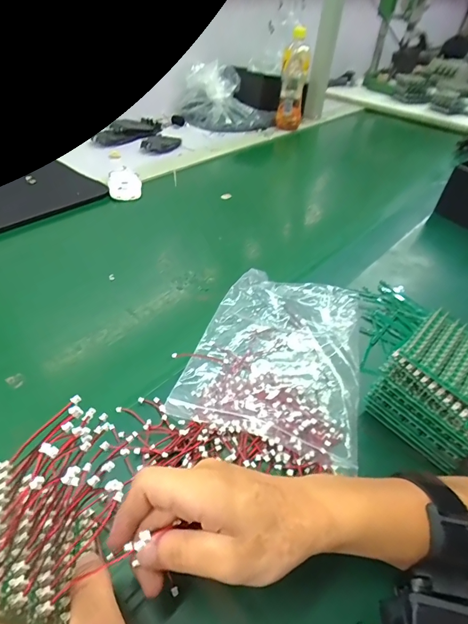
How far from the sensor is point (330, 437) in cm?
34.4

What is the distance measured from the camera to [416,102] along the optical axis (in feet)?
4.25

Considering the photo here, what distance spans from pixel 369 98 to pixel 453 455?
1.37m

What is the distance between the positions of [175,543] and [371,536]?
0.12 m

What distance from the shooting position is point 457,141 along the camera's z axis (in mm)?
1037

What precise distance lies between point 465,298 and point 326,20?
0.80 m

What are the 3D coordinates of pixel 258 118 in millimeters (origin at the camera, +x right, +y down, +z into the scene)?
(66, -519, 1032)

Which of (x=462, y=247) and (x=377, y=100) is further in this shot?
(x=377, y=100)

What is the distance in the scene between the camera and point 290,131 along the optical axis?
3.382 feet

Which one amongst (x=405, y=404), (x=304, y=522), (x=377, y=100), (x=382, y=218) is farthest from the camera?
(x=377, y=100)

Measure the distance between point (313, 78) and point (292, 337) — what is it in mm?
951

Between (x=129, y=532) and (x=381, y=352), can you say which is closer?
(x=129, y=532)

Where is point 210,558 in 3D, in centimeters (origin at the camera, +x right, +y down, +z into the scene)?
(-1.3, 13.8, 21.3)

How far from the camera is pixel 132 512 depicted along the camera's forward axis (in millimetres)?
225

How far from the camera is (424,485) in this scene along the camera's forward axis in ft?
0.85

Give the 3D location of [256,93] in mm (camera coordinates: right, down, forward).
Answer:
(60, -590, 1039)

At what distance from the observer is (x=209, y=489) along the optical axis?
0.22 m

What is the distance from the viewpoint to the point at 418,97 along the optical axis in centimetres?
127.5

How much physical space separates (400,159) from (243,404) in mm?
1176

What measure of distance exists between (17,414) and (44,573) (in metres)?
0.78

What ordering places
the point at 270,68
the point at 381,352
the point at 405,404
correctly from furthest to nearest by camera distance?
1. the point at 270,68
2. the point at 381,352
3. the point at 405,404

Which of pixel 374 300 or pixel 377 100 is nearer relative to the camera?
pixel 374 300

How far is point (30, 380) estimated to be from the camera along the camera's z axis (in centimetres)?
86.4
